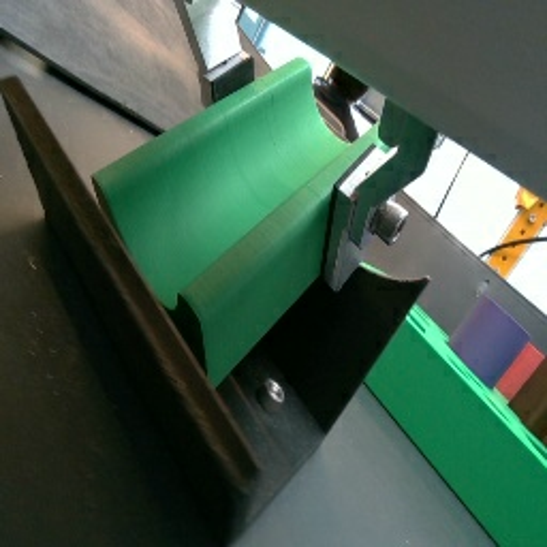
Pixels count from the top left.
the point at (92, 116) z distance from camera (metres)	0.264
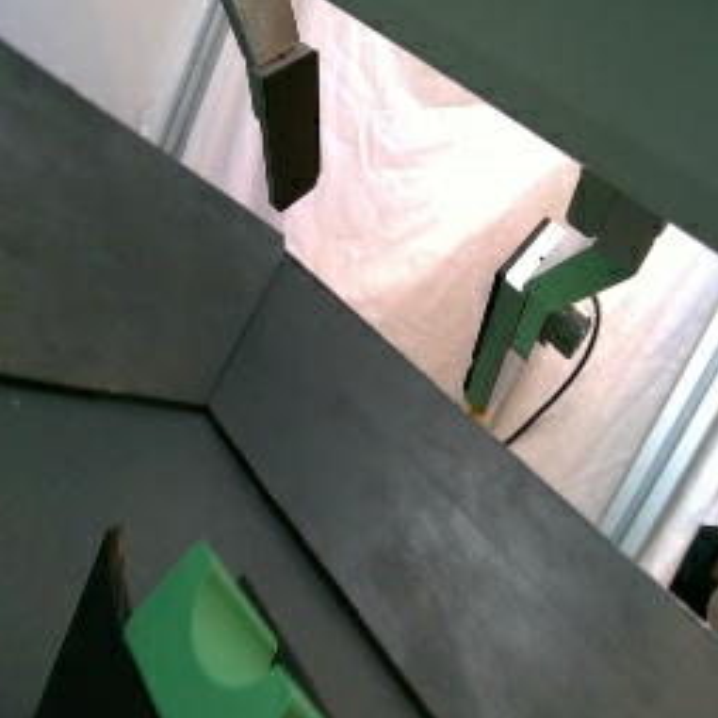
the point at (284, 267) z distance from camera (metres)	0.615
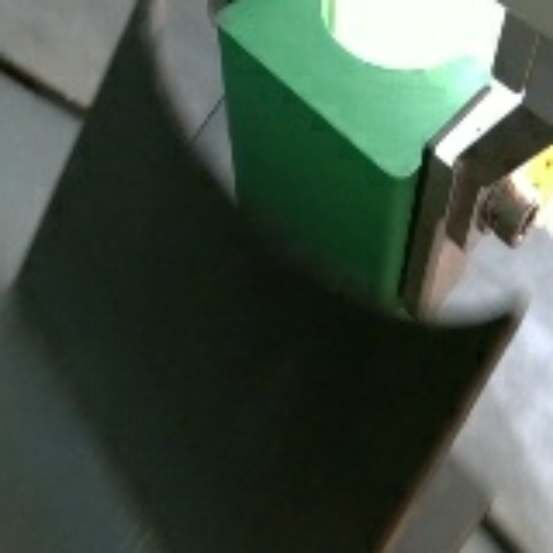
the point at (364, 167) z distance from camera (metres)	0.109
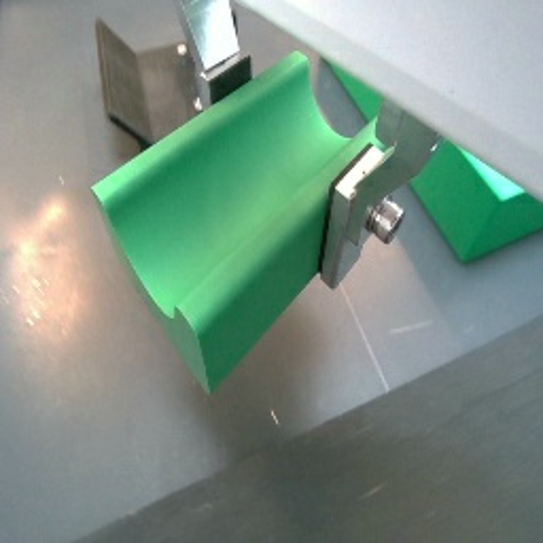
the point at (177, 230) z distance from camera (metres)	0.131
